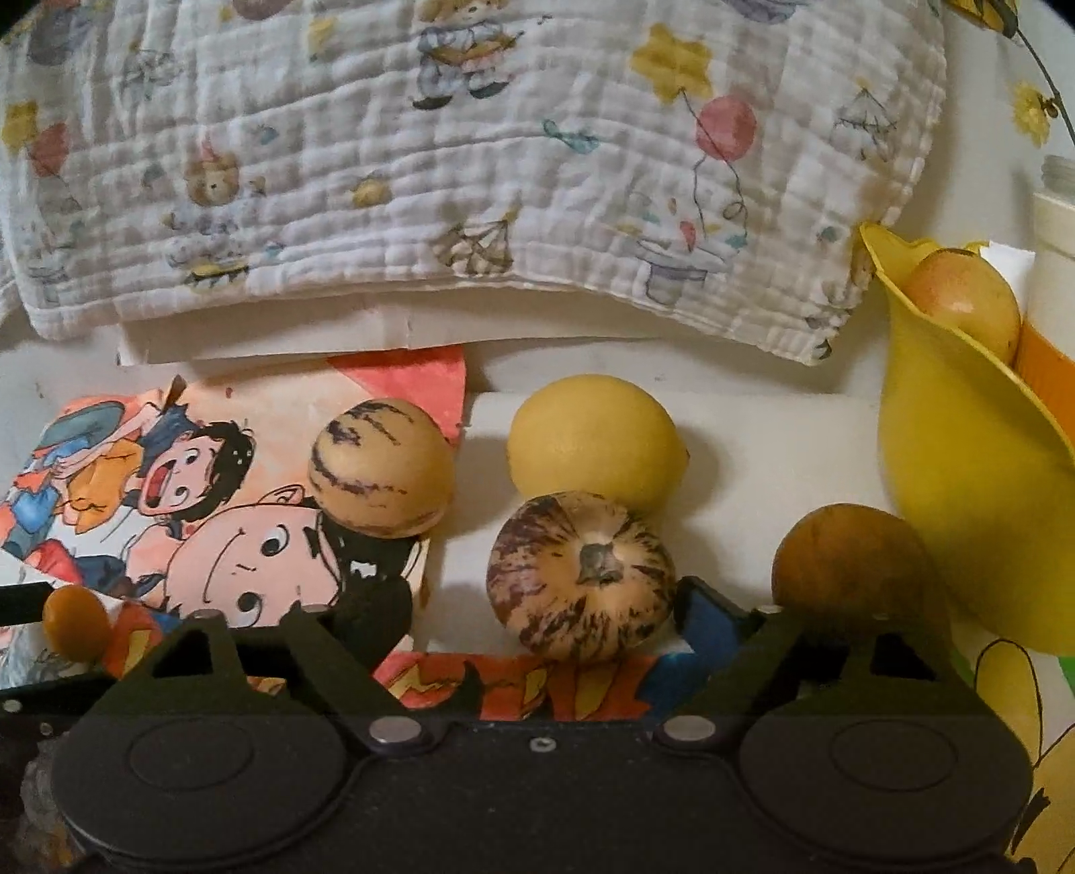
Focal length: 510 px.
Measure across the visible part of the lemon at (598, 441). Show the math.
Actual size: about 6.4 cm
Edge pixels: (510, 427), (689, 457)
Size in the image = sqrt((689 - 510)^2 + (457 - 427)^2) = 181 px
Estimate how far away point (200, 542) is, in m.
0.190
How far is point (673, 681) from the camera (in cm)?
14.0
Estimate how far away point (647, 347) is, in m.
0.239
